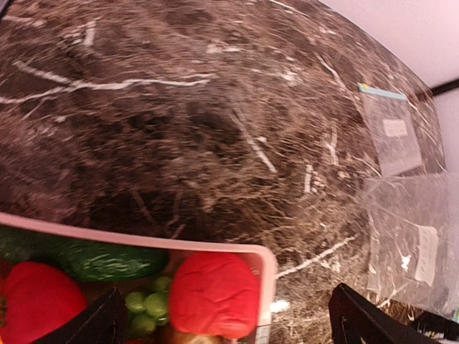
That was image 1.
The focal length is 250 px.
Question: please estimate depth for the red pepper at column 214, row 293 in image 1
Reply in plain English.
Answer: 140 mm from the camera.

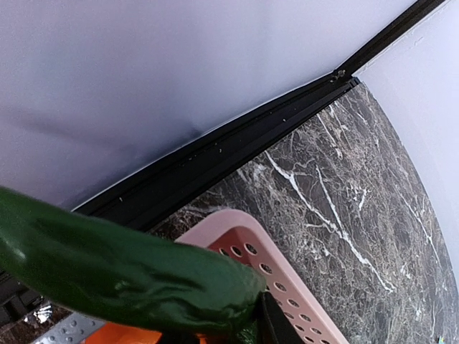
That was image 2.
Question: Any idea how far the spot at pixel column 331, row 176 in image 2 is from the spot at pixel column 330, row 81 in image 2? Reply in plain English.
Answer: It's about 257 mm.

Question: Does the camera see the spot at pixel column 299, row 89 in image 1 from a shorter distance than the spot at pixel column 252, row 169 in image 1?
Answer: no

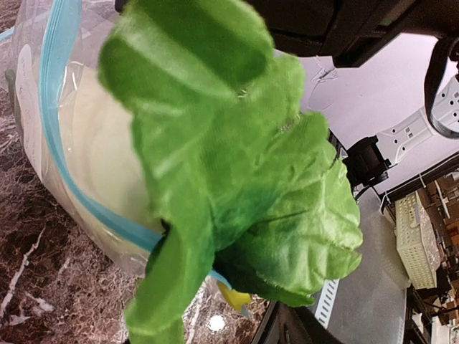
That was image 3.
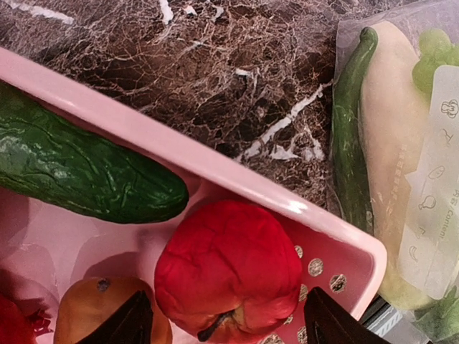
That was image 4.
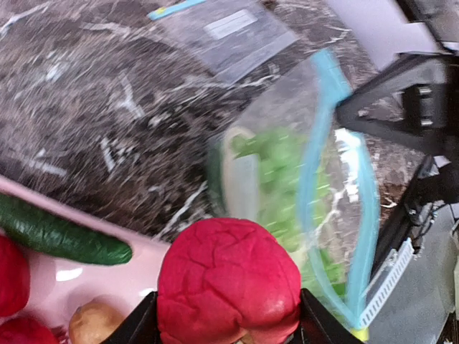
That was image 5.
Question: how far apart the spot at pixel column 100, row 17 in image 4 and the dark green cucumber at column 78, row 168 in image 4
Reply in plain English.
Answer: It's about 87 mm.

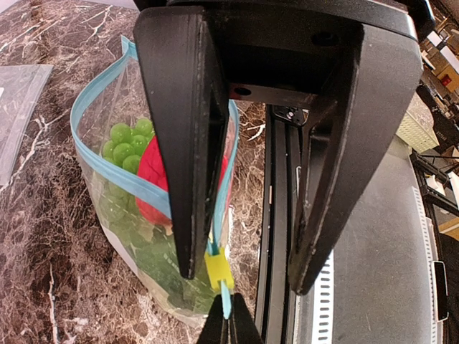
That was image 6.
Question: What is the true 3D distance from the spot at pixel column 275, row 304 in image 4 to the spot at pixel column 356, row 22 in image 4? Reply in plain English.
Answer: Just about 210 mm.

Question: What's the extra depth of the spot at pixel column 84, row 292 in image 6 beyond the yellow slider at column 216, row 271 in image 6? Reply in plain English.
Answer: Looks like 132 mm.

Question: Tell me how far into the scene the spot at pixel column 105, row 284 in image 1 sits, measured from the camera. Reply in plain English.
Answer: The camera is 182 mm from the spot at pixel column 105, row 284 in image 1.

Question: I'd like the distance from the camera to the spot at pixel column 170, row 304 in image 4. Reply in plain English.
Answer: Somewhere near 83 mm.

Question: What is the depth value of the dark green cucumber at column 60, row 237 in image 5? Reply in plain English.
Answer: Somewhere near 183 mm.

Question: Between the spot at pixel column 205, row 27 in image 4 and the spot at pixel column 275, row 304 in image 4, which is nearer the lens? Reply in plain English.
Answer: The spot at pixel column 275, row 304 in image 4 is closer.

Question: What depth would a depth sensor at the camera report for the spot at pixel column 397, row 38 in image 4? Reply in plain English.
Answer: Depth: 109 mm.

